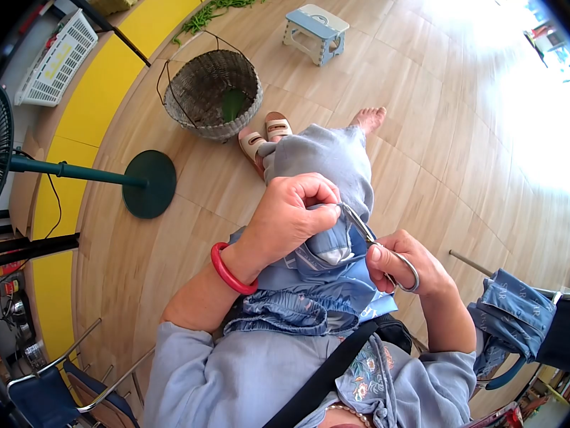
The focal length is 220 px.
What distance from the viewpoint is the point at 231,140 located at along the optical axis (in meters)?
0.84

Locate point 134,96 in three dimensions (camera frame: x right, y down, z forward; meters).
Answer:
(-0.816, -0.656, 0.844)

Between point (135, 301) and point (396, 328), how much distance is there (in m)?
1.15

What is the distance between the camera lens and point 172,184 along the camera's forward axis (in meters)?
0.82

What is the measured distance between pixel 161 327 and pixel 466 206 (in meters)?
1.30

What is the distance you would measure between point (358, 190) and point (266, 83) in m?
0.81

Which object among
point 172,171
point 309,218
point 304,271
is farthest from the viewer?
point 172,171

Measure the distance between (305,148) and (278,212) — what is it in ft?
0.41

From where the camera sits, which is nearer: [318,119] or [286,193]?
[286,193]

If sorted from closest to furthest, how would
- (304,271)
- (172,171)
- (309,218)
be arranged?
(309,218), (304,271), (172,171)

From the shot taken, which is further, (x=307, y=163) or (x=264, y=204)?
(x=307, y=163)

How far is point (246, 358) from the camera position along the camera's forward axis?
0.661 ft

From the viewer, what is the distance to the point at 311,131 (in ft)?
1.20

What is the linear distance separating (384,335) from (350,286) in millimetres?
127

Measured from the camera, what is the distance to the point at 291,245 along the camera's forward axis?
20.3 cm

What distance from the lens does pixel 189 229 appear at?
85.6 centimetres

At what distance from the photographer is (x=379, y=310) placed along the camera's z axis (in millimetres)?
327

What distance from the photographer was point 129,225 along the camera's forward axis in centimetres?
85.4

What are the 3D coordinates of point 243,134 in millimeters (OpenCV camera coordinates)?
(-162, -314, 816)

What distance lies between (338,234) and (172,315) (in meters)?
0.25

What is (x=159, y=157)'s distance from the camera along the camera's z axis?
834 millimetres

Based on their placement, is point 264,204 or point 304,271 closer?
point 264,204

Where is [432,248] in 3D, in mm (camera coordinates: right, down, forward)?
(701, 154, 856)
